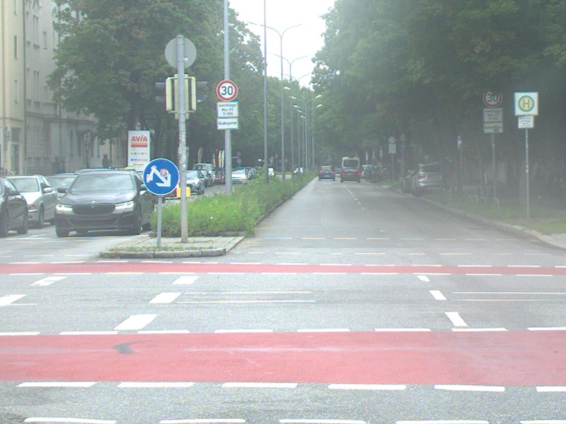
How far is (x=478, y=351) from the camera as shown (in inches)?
555

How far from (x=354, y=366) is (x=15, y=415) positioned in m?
3.32

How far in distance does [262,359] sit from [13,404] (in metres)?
2.69

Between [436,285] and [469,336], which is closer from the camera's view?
[469,336]

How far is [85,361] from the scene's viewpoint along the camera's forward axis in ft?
44.9

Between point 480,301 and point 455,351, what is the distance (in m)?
4.78

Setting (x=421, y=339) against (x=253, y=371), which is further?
(x=421, y=339)

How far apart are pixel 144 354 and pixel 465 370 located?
8.85 feet

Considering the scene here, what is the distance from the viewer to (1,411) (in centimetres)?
1076

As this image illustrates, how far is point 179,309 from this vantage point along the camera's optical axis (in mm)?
18276

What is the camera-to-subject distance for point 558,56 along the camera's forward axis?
157 ft

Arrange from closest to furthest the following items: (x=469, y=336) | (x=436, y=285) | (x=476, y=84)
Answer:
(x=469, y=336) → (x=436, y=285) → (x=476, y=84)

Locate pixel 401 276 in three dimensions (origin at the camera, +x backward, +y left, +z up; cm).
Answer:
(-2312, -155, -83)

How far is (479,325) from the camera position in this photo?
54.1 ft

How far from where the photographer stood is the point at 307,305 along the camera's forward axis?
18.8 meters

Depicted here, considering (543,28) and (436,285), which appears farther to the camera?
(543,28)

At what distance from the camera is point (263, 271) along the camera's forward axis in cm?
2446

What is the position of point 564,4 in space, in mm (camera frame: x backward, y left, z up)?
(-45548, -7283, 5339)

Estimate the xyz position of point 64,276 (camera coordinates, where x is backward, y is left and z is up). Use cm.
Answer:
(-2336, 285, -84)

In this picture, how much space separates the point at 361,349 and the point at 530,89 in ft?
115

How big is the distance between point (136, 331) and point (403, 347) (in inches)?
110

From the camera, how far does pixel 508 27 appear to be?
4654 cm

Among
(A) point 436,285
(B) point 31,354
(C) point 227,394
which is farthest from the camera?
(A) point 436,285
